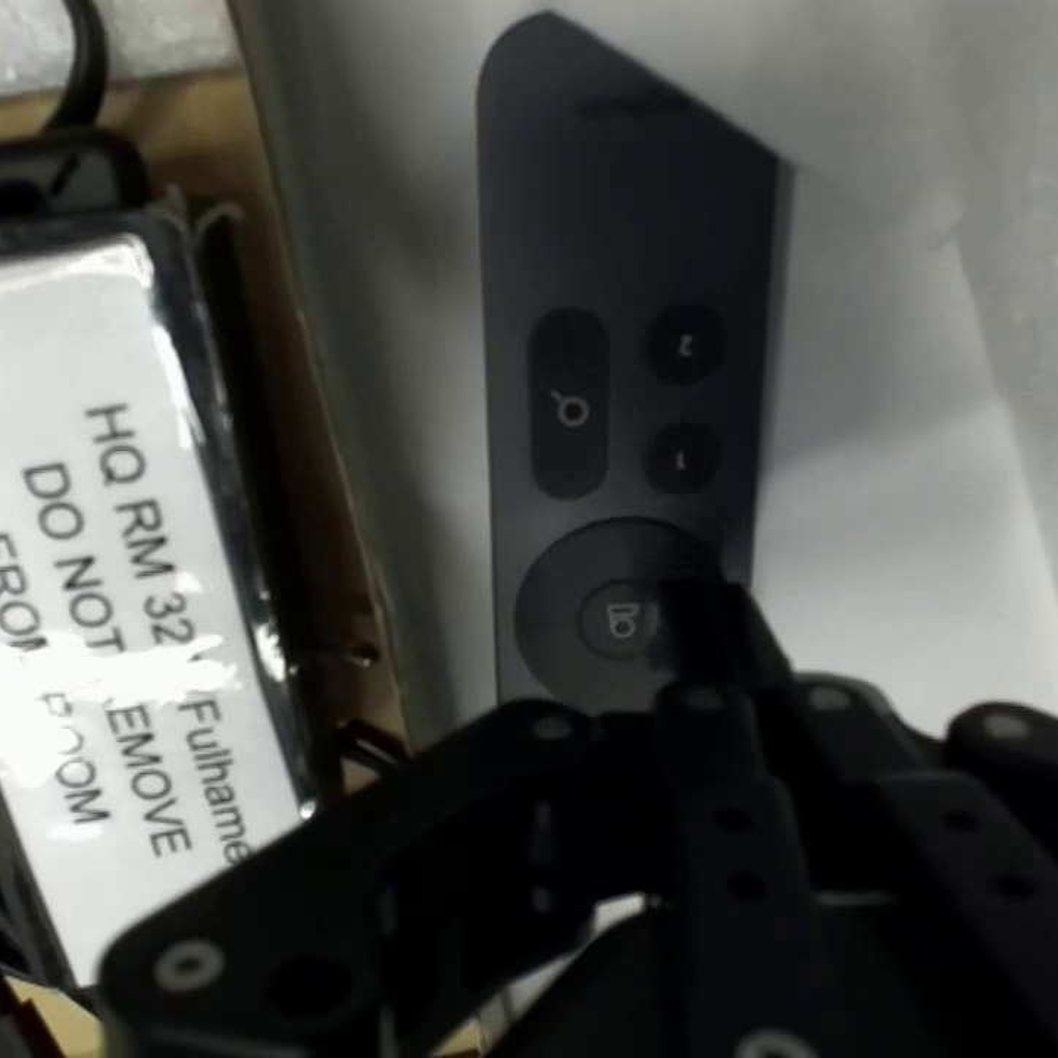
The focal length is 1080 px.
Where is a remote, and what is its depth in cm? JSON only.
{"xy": [626, 185], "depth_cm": 16.5}
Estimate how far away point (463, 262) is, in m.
0.172
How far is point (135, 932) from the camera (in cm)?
8.9
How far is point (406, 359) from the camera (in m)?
0.178
